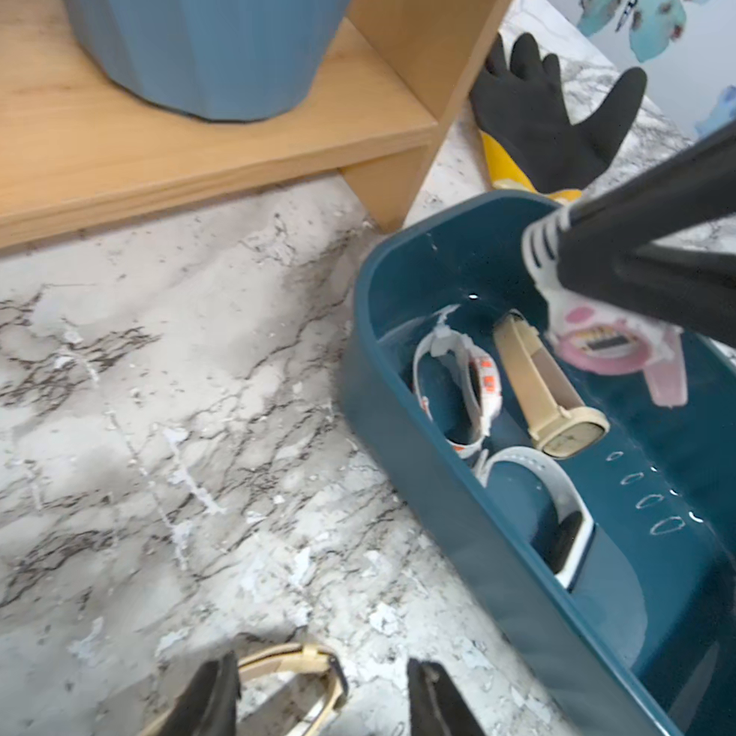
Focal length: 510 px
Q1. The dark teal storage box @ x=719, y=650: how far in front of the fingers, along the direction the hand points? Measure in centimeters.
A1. 10.4

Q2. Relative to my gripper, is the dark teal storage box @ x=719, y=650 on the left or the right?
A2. right

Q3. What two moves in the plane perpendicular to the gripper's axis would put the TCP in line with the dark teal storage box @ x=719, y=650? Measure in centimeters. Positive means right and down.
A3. (19.5, 12.5)

